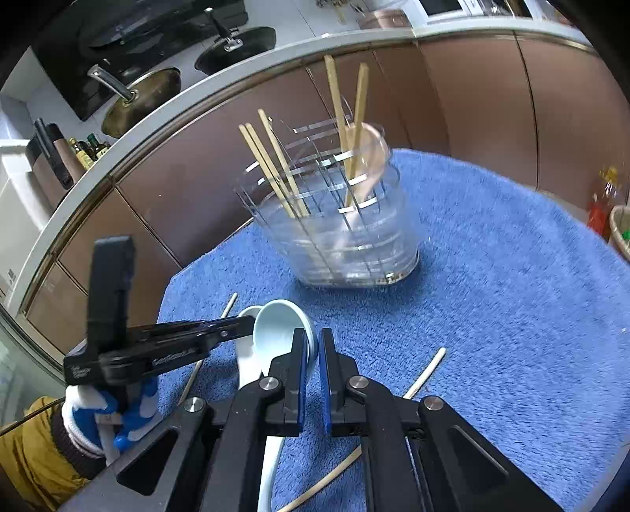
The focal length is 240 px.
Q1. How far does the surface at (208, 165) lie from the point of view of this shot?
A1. 19.2 inches.

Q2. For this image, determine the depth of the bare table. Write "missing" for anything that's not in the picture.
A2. missing

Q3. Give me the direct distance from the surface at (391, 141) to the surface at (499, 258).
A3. 27.8 inches.

